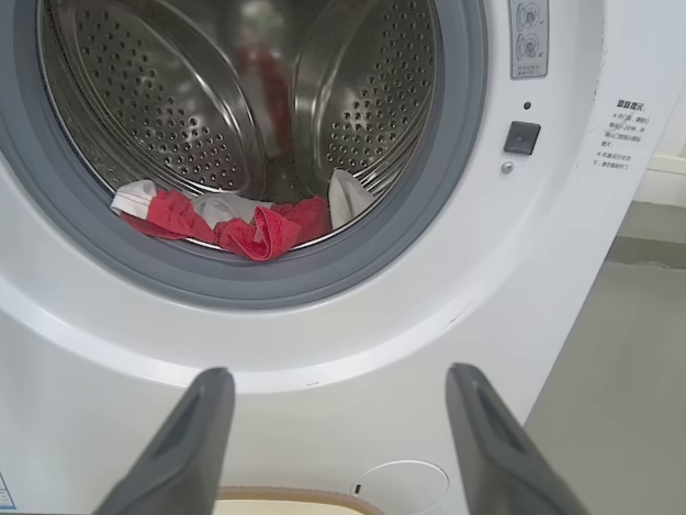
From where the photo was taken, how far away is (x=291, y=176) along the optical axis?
79.7 centimetres

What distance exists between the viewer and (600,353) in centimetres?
103.1

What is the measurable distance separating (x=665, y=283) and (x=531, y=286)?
1098 mm

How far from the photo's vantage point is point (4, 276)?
42.5 cm

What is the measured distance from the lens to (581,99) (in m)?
0.387

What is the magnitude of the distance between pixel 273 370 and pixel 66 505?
0.959 feet

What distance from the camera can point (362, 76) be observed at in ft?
2.388

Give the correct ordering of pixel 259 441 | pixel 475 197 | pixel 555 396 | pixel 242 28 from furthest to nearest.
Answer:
pixel 555 396, pixel 242 28, pixel 259 441, pixel 475 197

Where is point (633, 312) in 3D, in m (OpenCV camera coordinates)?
(0.654, 0.124, 1.189)

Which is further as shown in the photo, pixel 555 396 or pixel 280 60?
pixel 555 396

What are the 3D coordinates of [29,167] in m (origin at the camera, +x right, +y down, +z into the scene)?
(-0.223, -0.064, 0.389)

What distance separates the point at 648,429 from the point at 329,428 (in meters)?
0.630

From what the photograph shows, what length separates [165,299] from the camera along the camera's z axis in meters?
0.451

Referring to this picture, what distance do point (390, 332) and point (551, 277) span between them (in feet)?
0.470

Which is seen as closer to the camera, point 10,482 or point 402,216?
point 402,216

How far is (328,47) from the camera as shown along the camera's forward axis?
0.713 metres

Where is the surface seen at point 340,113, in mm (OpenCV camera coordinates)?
(-1, -189, 748)

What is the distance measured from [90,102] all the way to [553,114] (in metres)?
0.584

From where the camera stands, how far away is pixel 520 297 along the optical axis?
453mm

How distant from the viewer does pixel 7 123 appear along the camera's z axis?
1.226 ft

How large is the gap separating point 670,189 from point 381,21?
1322 millimetres

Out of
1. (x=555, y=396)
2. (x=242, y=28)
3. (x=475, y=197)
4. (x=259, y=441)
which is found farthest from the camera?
(x=555, y=396)

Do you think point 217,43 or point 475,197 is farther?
point 217,43
